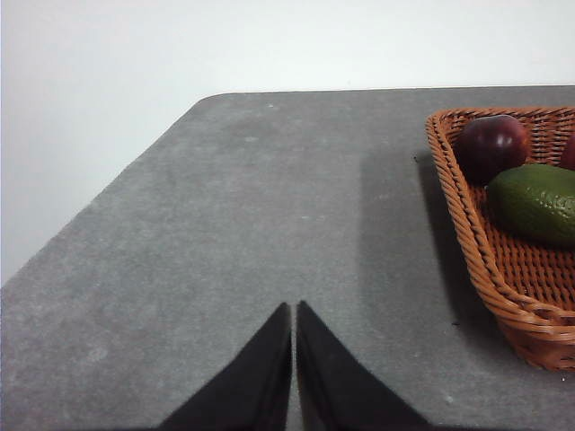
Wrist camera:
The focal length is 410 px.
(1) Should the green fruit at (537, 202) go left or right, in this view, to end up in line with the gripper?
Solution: left
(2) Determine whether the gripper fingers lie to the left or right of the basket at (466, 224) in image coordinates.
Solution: left
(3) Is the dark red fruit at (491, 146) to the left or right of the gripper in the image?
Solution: right
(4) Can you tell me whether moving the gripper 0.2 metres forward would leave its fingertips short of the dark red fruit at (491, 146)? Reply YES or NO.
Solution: YES
